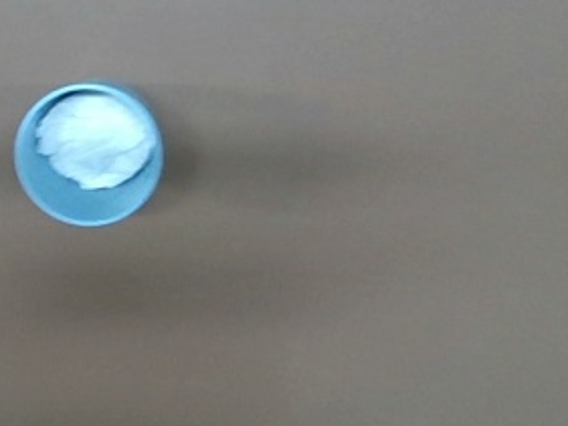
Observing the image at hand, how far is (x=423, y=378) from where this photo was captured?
0.595m

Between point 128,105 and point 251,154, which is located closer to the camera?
point 128,105

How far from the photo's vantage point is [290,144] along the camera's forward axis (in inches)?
20.94

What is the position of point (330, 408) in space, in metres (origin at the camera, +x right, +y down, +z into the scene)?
(0.032, 0.143, 0.592)

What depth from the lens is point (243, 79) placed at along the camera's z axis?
51.5 cm

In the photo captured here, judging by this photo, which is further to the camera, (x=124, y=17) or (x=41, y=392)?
(x=41, y=392)

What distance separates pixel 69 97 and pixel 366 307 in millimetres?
254

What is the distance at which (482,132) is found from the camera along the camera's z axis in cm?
54.7

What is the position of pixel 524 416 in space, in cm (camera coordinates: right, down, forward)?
(17.3, 14.9, 61.4)

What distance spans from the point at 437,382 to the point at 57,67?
1.153ft

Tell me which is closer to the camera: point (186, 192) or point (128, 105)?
point (128, 105)

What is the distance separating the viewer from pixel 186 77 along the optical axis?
1.672 ft

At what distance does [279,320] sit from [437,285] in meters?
0.113

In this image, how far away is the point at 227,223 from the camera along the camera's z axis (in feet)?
1.777

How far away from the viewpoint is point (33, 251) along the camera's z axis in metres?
0.529

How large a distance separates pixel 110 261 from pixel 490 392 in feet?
0.960

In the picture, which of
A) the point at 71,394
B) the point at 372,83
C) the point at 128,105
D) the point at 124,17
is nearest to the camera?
the point at 128,105

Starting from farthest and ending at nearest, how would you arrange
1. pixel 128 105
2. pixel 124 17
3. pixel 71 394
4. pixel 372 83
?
pixel 71 394 → pixel 372 83 → pixel 124 17 → pixel 128 105

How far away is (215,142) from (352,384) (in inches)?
8.11

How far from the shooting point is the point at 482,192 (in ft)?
1.836

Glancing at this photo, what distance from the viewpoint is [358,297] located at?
22.44 inches

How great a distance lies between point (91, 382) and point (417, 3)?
1.135 ft

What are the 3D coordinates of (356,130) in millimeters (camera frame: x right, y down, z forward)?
(47, -56, 535)
